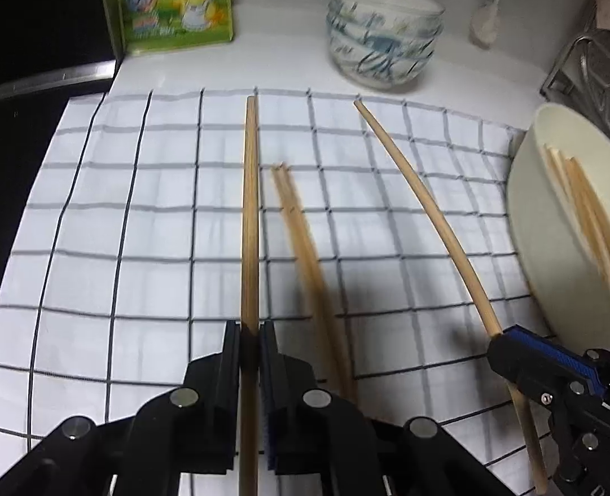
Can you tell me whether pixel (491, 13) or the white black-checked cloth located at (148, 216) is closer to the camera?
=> the white black-checked cloth located at (148, 216)
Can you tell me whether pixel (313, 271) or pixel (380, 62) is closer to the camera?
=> pixel (313, 271)
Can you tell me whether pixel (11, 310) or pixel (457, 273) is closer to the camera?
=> pixel (11, 310)
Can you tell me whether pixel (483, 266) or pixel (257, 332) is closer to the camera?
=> pixel (257, 332)
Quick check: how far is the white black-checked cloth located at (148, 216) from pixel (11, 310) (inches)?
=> ~4.5 inches
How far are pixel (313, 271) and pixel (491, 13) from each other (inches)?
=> ~17.6 inches
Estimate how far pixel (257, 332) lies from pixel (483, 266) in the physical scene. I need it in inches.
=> ~8.2 inches
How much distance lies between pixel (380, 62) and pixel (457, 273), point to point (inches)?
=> ~7.9 inches
